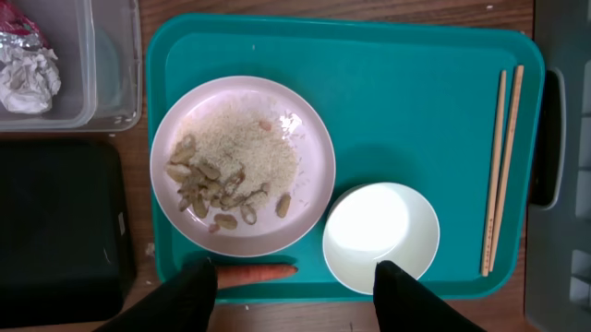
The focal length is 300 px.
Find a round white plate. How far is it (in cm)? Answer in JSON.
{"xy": [255, 240], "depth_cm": 32.9}
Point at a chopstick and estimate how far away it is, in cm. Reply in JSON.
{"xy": [493, 183], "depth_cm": 34.3}
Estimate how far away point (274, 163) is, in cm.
31.6
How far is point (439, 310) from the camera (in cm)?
6.2
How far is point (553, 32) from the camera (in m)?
0.305
